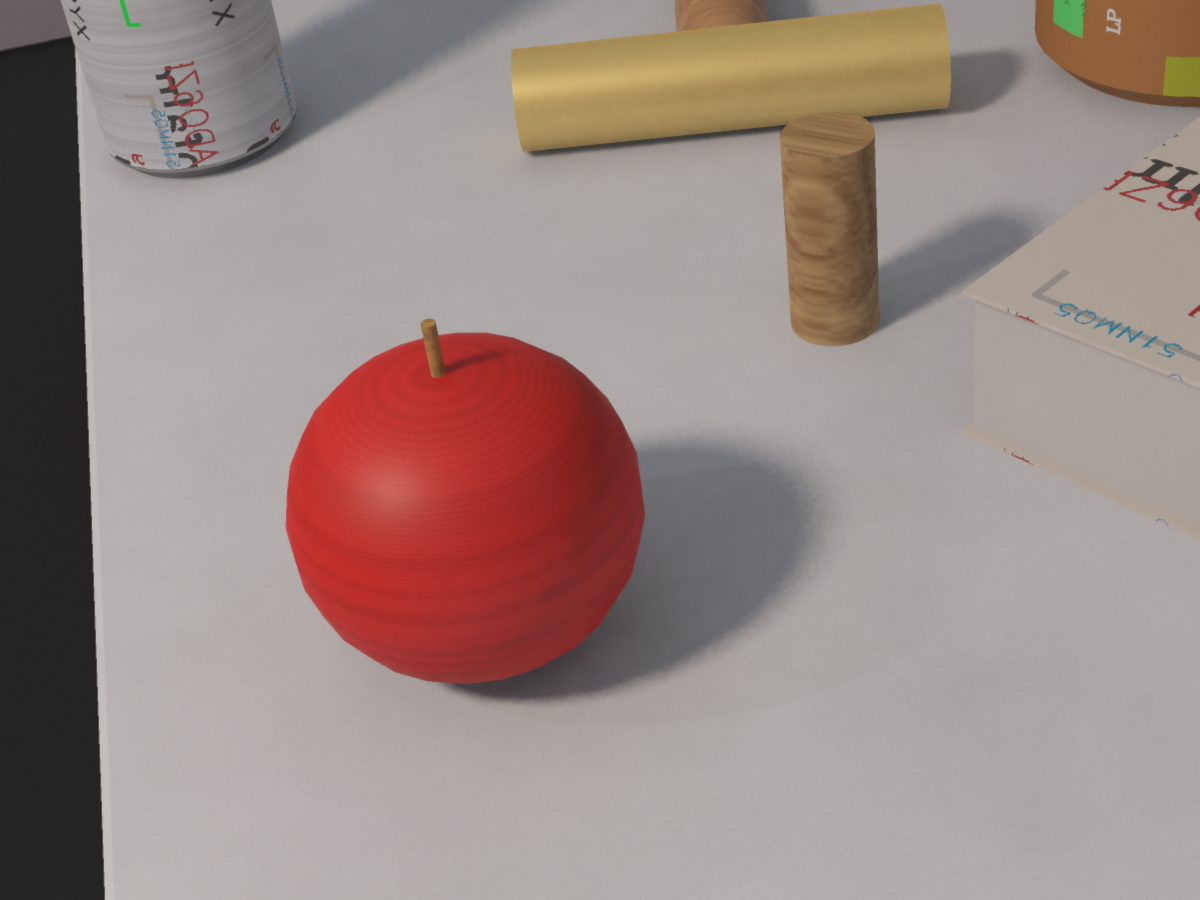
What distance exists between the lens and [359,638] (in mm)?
304

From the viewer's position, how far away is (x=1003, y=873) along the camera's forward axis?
27.9 cm

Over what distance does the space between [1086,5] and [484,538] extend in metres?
0.249

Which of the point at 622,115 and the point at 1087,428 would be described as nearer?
the point at 1087,428

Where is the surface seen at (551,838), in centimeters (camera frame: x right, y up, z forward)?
(-0.8, -6.3, 29.5)

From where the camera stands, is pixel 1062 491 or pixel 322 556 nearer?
pixel 322 556

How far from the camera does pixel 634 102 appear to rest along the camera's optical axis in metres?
0.461

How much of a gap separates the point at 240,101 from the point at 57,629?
1.335 metres

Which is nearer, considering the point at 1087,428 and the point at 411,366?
the point at 411,366

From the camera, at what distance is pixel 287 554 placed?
360 mm

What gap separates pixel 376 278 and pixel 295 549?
14.4 cm

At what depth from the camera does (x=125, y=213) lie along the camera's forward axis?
479mm

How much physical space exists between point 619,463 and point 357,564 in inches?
1.84

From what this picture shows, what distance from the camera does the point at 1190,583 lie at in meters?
0.324

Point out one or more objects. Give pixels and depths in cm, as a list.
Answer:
- hammer (730, 74): 45.8 cm

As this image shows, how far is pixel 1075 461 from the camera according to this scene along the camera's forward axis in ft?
1.144

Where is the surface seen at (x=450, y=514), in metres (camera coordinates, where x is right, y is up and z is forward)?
(-0.024, -0.010, 0.288)

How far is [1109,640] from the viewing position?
0.315 metres
